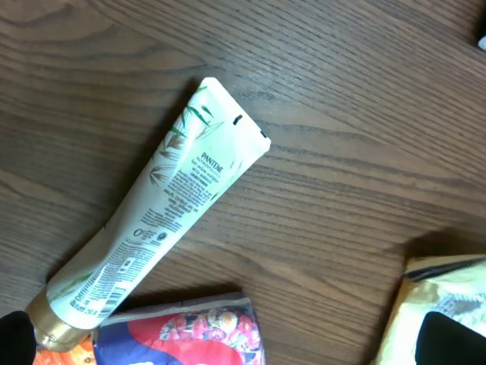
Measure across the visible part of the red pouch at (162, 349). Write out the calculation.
True size ≈ 11.8 cm
Endpoints: (93, 349), (262, 349)
Size in pixels = 262 − 93 = 169 px
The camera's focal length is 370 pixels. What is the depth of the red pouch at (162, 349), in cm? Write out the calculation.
Distance = focal length × true size / size in pixels = 370 × 11.8 / 169 = 25.8 cm
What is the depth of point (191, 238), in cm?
29.0
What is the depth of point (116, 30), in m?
0.24
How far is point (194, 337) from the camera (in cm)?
25.4
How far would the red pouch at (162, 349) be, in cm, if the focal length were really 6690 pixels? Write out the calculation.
Distance = focal length × true size / size in pixels = 6690 × 11.8 / 169 = 467.1 cm
